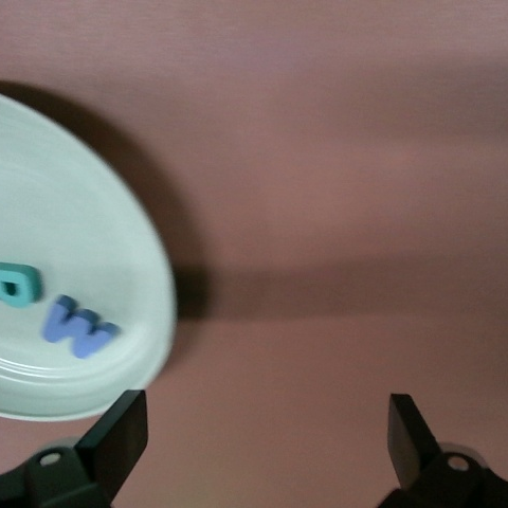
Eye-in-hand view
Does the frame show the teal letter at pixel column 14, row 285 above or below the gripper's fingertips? The teal letter at pixel column 14, row 285 appears above the gripper's fingertips in the frame.
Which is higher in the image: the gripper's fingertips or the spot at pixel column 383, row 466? In the image, the gripper's fingertips appear higher than the spot at pixel column 383, row 466.
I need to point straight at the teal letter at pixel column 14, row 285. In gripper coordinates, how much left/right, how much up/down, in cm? It's 15.2 cm to the left and 4.0 cm up in the gripper's frame.
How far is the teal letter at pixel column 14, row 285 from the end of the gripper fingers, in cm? Distance is 17.4 cm.
